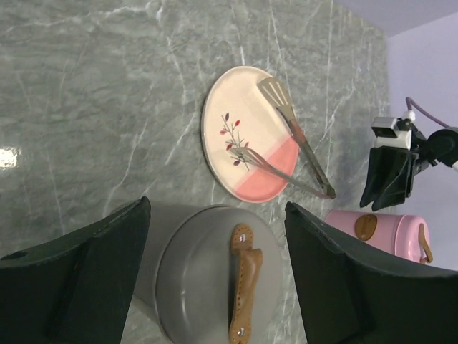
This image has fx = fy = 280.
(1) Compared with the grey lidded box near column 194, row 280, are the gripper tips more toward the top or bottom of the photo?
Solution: The gripper tips are nearer the top of the photo than the grey lidded box near column 194, row 280.
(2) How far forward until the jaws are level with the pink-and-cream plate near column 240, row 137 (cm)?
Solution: It's 22.6 centimeters.
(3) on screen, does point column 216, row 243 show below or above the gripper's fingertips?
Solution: Point column 216, row 243 appears below the gripper's fingertips in the shot.
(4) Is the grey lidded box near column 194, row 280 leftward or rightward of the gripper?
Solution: I'd say left.
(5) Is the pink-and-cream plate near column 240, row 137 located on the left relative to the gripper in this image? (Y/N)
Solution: N
